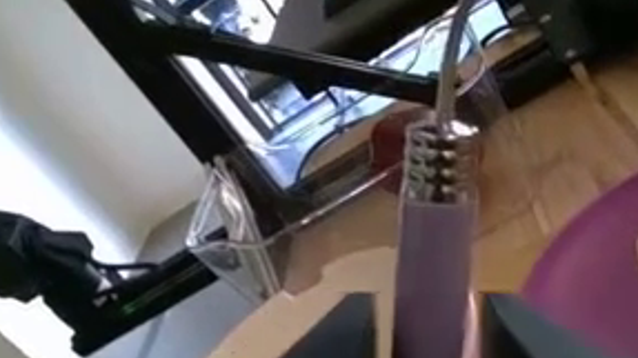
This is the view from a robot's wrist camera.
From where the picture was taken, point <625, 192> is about 0.406 m away.
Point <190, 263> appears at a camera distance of 0.794 m.
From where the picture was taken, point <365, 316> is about 0.092 m away.
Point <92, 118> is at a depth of 3.446 m.
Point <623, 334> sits 0.346 m from the camera.
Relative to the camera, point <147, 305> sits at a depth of 0.801 m.
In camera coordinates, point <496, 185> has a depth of 0.551 m.
